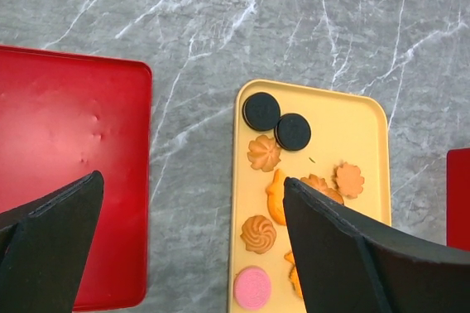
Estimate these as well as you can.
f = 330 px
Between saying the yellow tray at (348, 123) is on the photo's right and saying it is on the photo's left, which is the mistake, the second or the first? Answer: the second
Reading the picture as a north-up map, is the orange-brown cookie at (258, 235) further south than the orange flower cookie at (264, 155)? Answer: yes
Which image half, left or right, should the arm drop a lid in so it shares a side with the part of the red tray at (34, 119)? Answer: left
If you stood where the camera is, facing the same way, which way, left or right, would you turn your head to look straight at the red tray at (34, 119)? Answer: left
